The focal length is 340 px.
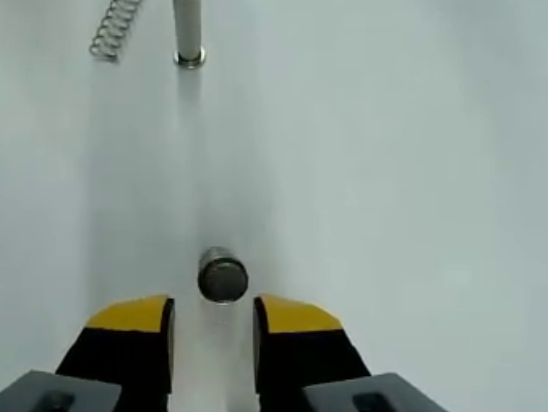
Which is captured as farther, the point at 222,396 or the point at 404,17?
the point at 404,17

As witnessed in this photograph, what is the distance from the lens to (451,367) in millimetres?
177

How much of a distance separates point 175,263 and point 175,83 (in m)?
0.088

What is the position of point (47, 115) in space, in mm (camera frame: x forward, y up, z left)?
(142, 43, 113)

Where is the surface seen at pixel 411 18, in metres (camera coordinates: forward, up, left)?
(0.197, 0.120, -0.101)

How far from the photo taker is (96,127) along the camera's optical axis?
0.147 meters

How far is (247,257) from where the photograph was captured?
157mm

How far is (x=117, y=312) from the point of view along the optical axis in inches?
3.59

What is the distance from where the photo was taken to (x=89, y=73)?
0.148 meters

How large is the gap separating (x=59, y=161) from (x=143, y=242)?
0.058 m

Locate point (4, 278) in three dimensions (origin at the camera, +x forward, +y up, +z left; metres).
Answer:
(0.130, -0.043, 0.129)

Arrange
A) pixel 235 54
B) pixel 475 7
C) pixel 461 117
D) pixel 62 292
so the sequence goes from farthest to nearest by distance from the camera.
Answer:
1. pixel 475 7
2. pixel 461 117
3. pixel 235 54
4. pixel 62 292

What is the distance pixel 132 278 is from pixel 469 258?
18.8 cm

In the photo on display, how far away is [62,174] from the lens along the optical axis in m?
0.142

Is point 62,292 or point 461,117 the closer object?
point 62,292

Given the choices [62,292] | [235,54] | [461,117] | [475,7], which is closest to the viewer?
[62,292]

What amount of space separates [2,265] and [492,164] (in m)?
0.293

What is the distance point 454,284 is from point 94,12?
0.263 metres

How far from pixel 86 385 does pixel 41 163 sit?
0.405 feet

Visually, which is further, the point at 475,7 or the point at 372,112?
the point at 475,7

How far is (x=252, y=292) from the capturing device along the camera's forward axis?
15.6cm

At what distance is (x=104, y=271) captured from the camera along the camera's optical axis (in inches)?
5.60

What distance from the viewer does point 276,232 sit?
0.529 ft
